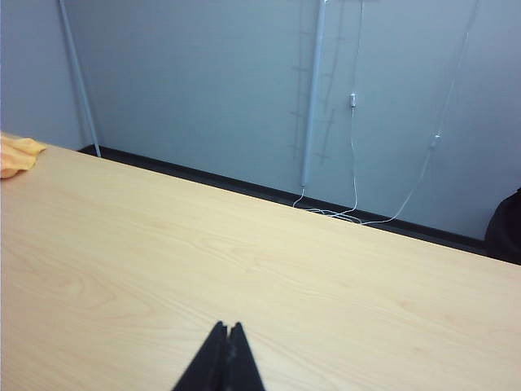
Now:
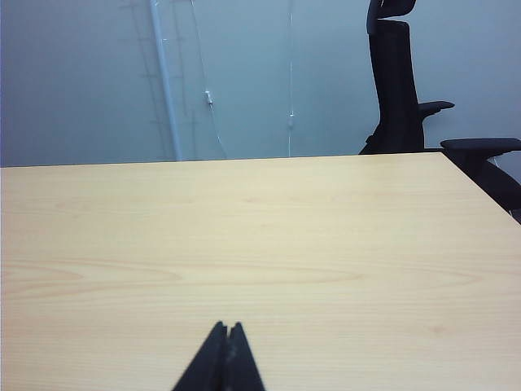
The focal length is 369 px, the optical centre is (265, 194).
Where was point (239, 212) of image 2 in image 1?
[392, 319]
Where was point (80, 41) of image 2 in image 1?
[246, 27]
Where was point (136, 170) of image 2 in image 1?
[294, 221]
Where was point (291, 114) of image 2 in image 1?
[437, 135]
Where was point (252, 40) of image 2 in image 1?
[416, 51]
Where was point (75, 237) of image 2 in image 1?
[249, 302]
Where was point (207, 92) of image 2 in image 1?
[352, 95]
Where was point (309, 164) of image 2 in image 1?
[467, 266]
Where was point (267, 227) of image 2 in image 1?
[420, 354]
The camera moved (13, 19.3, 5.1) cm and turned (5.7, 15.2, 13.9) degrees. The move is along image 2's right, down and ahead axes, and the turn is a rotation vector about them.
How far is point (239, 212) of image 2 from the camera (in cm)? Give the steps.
In image 1: (392, 319)
Lens distortion: small
Without the rotation = (392, 319) rotated by (-5.7, -15.2, -13.9) degrees = (322, 330)
Disparity in y = 330 − 212 = 118 px
Pixels from centre = 330 − 194 = 136 px
Depth = (focal length × move down − pixels from centre × move ahead) / disparity = (369 × 19.3 − 136 × 5.1) / 118 = (7121.7 − 693.6) / 118 = 6428.1 / 118 = 54.5 cm
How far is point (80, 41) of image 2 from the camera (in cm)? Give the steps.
In image 1: (246, 27)
Lens distortion: small
Without the rotation = (246, 27) rotated by (-5.7, -15.2, -13.9) degrees = (111, 82)
Disparity in y = 82 − 41 = 41 px
Pixels from centre = 82 − 194 = -112 px
Depth = (focal length × move down − pixels from centre × move ahead) / disparity = (369 × 19.3 − (-112) × 5.1) / 41 = (7121.7 − (-571.2)) / 41 = 7692.9 / 41 = 187.6 cm
